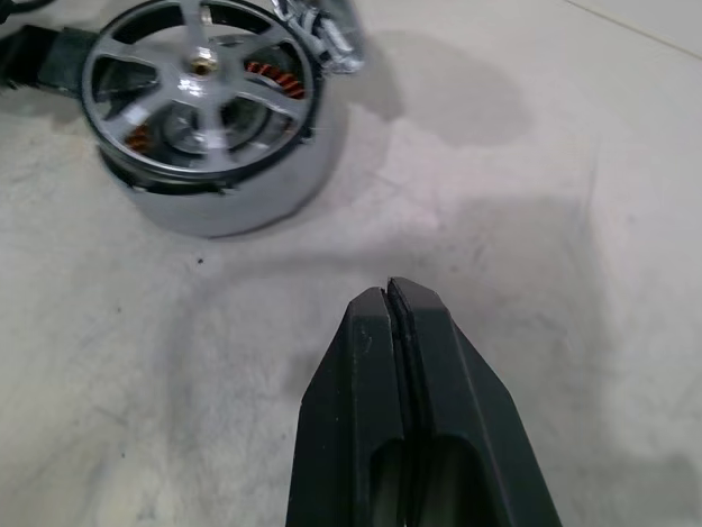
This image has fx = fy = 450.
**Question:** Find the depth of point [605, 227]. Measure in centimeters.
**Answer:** 16.5

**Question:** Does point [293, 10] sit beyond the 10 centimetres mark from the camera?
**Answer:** yes

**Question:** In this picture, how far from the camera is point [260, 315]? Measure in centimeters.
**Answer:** 15.7

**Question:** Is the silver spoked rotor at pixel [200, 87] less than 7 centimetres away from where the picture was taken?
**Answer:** no

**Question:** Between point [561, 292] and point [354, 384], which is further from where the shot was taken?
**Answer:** point [561, 292]

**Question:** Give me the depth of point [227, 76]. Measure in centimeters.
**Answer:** 15.8

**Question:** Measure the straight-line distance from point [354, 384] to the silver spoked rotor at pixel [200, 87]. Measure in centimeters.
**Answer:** 13.2

